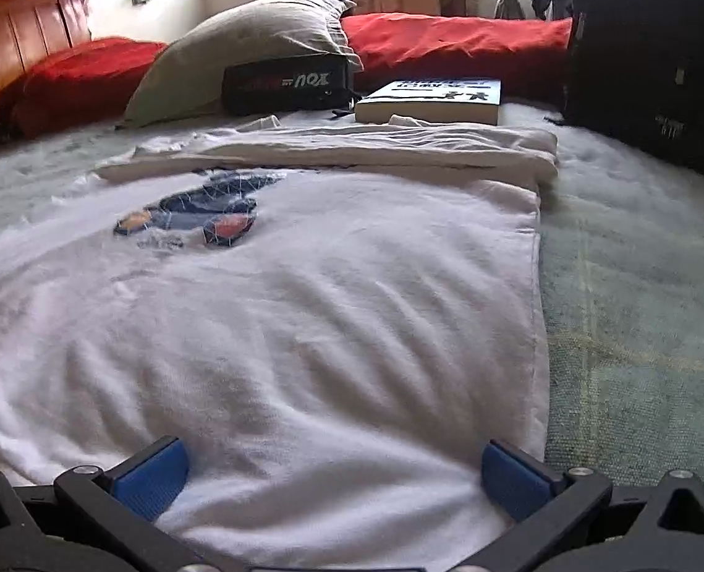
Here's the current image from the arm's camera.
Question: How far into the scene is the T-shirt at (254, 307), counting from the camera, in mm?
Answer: 203 mm.

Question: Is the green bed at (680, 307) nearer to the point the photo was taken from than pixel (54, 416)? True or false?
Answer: False.

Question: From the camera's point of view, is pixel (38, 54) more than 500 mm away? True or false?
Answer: True.

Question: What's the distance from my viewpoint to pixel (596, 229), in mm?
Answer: 271 mm.

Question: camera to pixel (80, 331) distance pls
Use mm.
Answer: 194 mm.

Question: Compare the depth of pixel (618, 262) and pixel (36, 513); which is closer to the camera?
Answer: Pixel (36, 513).

